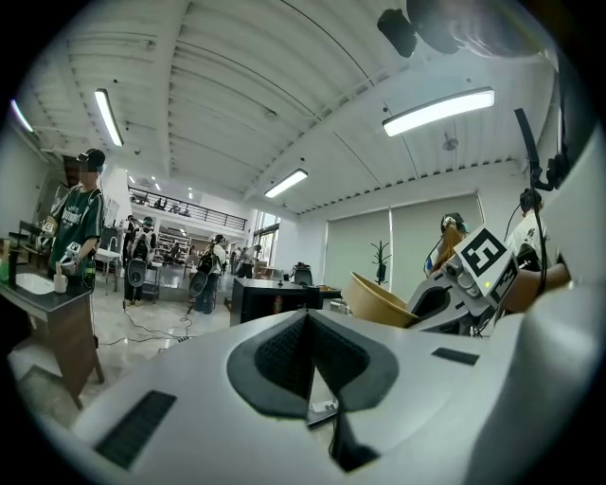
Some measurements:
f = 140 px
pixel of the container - (379, 301)
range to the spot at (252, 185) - 9.5 feet
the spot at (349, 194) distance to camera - 9.7 feet
